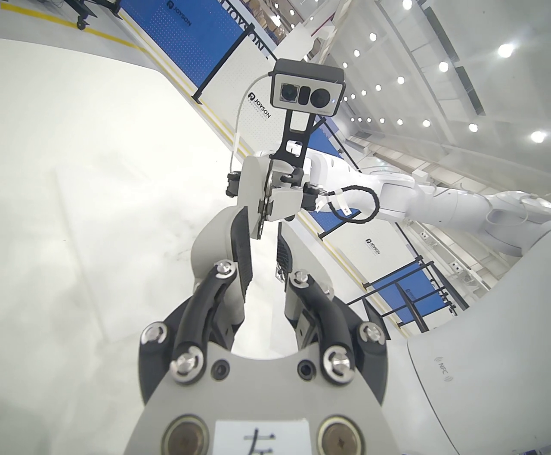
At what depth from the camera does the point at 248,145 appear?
2909 millimetres

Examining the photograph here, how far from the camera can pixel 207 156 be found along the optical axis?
528 millimetres

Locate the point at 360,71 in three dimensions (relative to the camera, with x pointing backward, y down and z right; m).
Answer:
(-5.618, -4.434, 2.637)

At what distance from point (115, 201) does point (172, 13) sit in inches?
132.55

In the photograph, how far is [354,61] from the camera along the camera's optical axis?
5.589 m

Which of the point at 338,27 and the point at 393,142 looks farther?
the point at 393,142

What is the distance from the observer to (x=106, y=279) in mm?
195

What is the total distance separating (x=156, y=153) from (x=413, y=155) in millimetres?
7317

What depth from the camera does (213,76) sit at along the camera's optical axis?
255.8cm

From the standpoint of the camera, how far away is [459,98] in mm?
3874

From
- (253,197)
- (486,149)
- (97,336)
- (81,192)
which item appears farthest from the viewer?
(486,149)

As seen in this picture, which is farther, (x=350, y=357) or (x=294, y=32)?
(x=294, y=32)

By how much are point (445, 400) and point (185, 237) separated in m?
0.451

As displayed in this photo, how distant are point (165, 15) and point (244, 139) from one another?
67.58 inches

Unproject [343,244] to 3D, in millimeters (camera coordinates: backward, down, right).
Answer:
(-3682, 316, 1349)

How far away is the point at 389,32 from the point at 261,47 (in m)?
3.841

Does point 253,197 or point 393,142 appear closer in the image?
point 253,197

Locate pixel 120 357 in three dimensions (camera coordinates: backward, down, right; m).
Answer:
(-0.171, 0.114, -0.130)

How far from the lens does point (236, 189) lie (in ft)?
0.619

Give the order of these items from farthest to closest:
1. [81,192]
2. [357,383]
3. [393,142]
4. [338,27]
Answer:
[393,142]
[338,27]
[81,192]
[357,383]

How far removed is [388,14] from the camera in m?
3.870

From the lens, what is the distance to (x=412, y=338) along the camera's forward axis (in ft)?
1.230

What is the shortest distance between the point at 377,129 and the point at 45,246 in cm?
785.3
